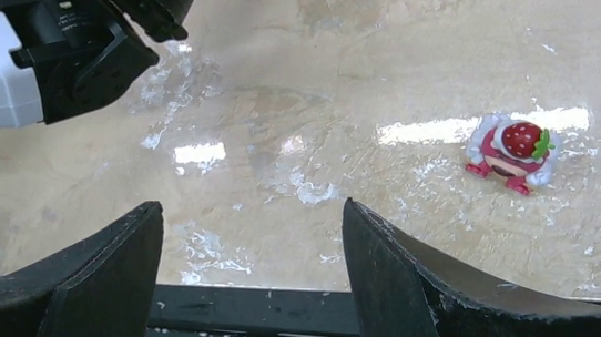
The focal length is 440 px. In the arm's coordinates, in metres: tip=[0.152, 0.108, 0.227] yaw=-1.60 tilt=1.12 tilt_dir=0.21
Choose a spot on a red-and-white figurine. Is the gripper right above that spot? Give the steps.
Red-and-white figurine: pixel (518, 150)
Spot straight below the gripper: (374, 229)
Gap right in the picture ≈ 0.096 m
Gap up in the picture ≈ 0.041 m
Picture right, in the arm's axes = (cos(yaw), sin(yaw)) = (cos(-1.60), sin(-1.60)) = (-0.029, -1.000)
Picture up, in the arm's axes = (-sin(yaw), cos(yaw)) = (1.000, -0.029)
Move = gap right * picture right + gap up * picture up = 0.096 * (-0.029, -1.000) + 0.041 * (1.000, -0.029) = (0.038, -0.097) m
Goal = tip + move = (0.152, 0.108) + (0.038, -0.097) = (0.190, 0.011) m
Length of the move = sqrt(0.038^2 + (-0.097)^2) = 0.104 m
Lined up (within 0.02 m)? 0.104 >= 0.02, so no
